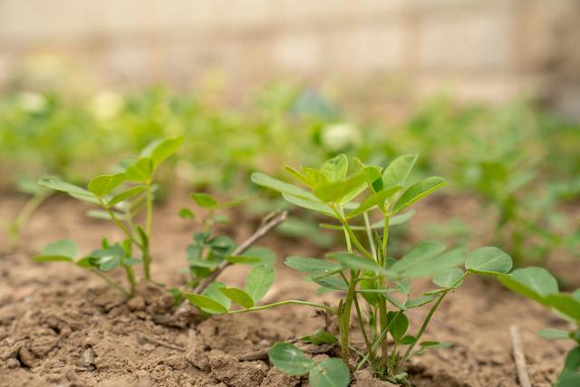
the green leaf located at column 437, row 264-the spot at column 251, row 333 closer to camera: green leaf located at column 437, row 264
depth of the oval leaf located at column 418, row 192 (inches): 19.0
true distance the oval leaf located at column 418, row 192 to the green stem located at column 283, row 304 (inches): 3.6
